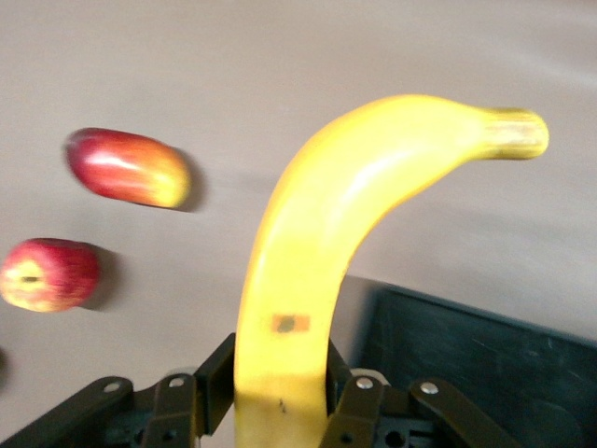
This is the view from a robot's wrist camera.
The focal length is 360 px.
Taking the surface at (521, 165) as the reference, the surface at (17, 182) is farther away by 5 centimeters.
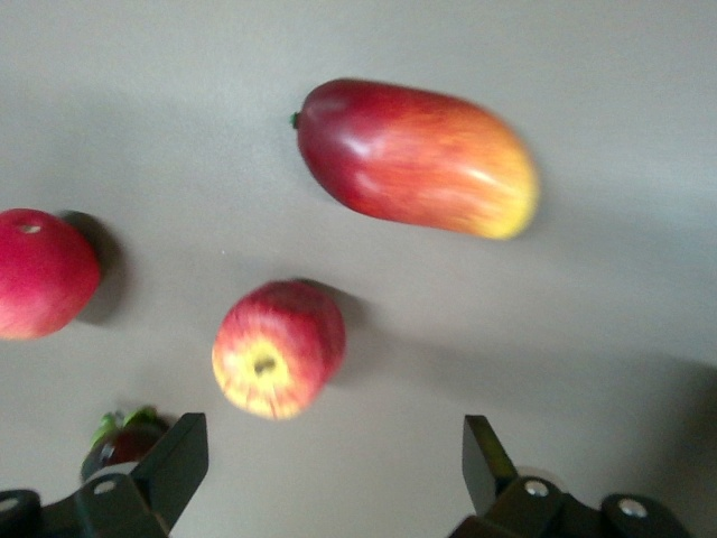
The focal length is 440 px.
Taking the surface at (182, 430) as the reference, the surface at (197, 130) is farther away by 13 centimeters.
